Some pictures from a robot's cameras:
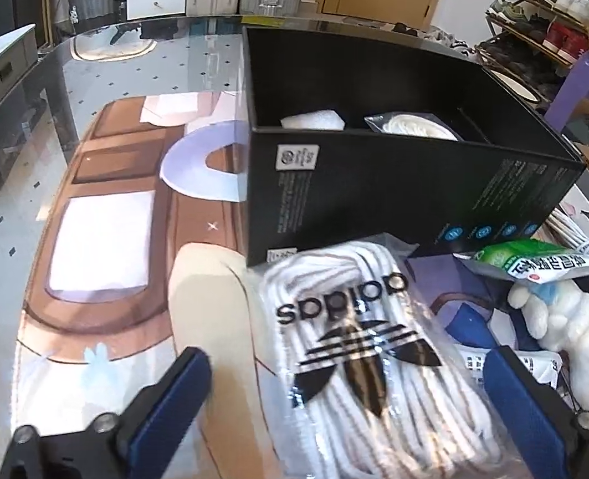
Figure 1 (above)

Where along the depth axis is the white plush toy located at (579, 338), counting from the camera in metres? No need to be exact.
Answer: roughly 0.11 m
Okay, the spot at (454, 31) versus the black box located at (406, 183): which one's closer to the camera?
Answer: the black box located at (406, 183)
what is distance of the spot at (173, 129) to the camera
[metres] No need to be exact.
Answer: roughly 0.22 m
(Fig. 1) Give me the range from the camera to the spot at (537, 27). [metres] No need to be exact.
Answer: roughly 1.11 m
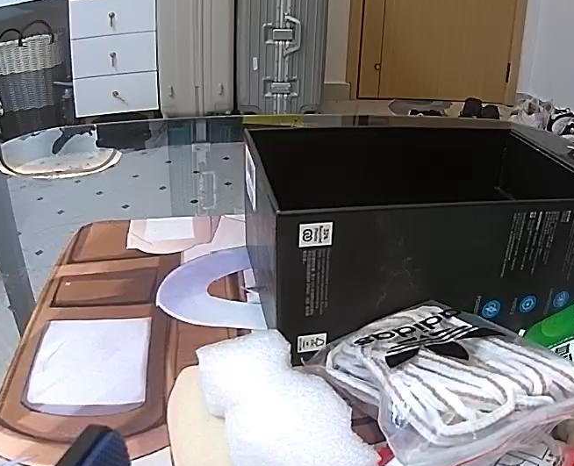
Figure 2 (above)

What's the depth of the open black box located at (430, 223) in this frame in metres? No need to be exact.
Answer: roughly 0.21 m
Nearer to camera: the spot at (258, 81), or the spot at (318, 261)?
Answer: the spot at (318, 261)
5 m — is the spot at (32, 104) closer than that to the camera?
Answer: yes
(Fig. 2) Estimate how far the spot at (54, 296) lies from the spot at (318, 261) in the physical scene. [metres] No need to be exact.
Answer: roughly 0.16 m
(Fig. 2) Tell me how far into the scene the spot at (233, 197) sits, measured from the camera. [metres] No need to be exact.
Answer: roughly 0.42 m
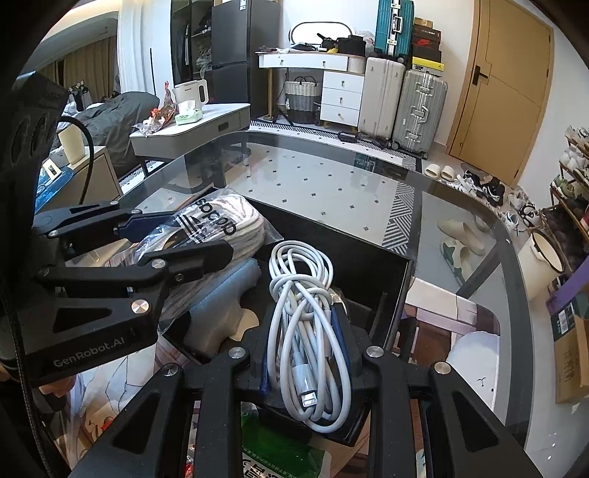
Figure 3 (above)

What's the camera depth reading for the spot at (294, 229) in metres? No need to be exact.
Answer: roughly 0.17 m
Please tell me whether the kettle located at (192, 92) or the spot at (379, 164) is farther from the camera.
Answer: the kettle located at (192, 92)
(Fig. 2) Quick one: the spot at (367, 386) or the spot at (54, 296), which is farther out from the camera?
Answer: the spot at (54, 296)
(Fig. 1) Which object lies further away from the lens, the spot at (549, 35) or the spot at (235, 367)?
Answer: the spot at (549, 35)
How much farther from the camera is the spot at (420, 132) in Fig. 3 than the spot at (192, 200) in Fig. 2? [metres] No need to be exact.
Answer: 1.00 m
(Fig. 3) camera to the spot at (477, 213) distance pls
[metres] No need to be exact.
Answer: roughly 0.35 m
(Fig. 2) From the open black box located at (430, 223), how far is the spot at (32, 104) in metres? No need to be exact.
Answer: roughly 2.17 m
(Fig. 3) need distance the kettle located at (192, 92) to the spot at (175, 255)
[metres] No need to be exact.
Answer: roughly 1.33 m
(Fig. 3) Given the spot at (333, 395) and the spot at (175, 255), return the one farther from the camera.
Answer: the spot at (175, 255)
